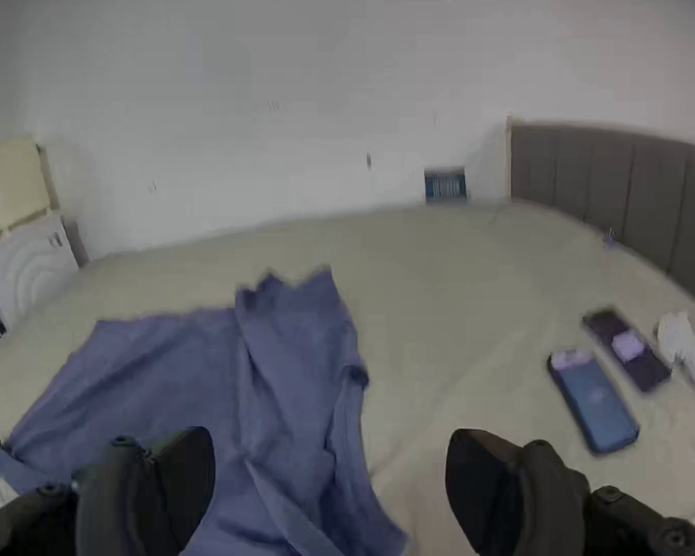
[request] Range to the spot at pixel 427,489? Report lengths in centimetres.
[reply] About 19.8 centimetres.
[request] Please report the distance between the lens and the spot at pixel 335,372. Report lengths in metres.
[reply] About 0.323 metres.
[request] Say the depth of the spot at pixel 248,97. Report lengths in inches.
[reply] About 38.4 inches.
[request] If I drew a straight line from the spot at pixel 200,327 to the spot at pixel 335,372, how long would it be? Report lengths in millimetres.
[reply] About 265 millimetres.
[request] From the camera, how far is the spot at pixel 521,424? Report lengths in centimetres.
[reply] About 23.5 centimetres.
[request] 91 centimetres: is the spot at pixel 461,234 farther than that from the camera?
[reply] Nope.
